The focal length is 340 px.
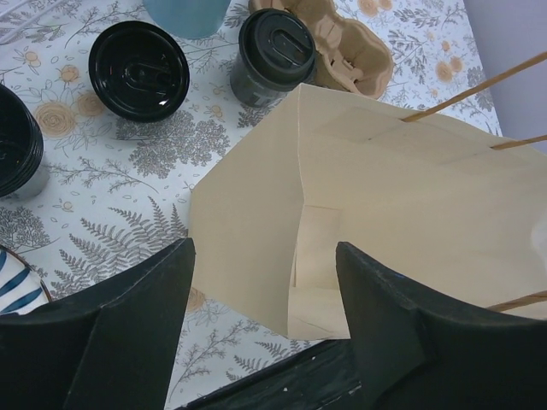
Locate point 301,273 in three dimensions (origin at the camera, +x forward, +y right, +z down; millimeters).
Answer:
(440, 45, 86)

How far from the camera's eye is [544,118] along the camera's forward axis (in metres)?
0.611

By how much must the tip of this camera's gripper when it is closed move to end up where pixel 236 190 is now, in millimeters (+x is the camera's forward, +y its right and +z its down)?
(68, -18, -30)

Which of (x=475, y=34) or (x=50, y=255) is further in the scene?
(x=475, y=34)

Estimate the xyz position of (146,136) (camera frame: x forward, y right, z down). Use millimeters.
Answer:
(388, -140, -84)

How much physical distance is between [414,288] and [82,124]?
38.3 centimetres

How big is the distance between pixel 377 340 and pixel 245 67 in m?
0.321

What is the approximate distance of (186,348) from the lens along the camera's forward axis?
0.375 m

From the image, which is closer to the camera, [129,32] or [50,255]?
[129,32]

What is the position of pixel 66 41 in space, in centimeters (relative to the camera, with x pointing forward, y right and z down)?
(36.8, -22.3, -18.6)

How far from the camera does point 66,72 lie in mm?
364

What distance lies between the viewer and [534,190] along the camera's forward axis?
0.235 m

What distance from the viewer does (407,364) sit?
0.241 feet

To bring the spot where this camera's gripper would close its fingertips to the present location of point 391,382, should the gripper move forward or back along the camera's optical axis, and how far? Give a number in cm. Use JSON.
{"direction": "back", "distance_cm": 6.7}

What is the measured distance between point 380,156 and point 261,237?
0.130 metres

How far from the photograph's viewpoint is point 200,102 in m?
0.418

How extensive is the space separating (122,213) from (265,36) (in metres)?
0.242

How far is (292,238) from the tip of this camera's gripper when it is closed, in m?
0.016

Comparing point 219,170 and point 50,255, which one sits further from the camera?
point 50,255

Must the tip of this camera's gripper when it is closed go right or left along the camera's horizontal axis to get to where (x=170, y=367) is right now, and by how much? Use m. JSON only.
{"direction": "left", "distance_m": 0.032}

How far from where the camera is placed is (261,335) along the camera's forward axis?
409 mm

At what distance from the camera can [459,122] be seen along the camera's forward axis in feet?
0.624

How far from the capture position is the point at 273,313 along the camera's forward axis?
0.145 m

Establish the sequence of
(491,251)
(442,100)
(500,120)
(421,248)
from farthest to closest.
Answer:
1. (500,120)
2. (442,100)
3. (421,248)
4. (491,251)

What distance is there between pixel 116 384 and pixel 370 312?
7.0 cm

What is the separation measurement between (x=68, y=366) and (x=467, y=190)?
0.291 meters

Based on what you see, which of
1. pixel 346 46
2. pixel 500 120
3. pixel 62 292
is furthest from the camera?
pixel 500 120
